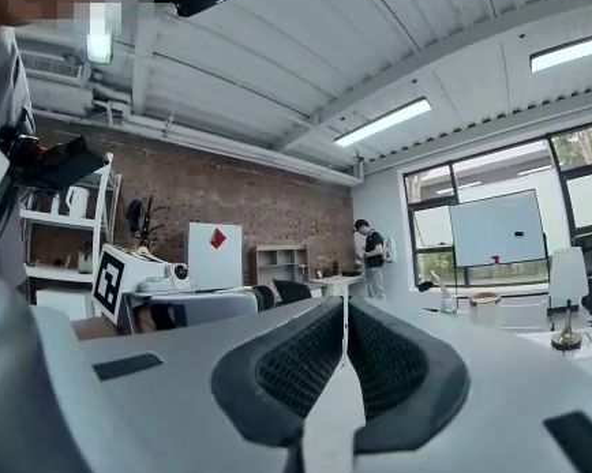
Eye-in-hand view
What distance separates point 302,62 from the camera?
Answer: 1.50 meters
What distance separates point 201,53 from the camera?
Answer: 1.41 meters
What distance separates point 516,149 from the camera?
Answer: 1.89 meters
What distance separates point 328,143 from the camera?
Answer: 3.13 meters
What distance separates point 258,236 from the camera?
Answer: 3.04 meters
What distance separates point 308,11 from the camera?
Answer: 0.98 meters
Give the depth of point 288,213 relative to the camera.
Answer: 3.36 meters
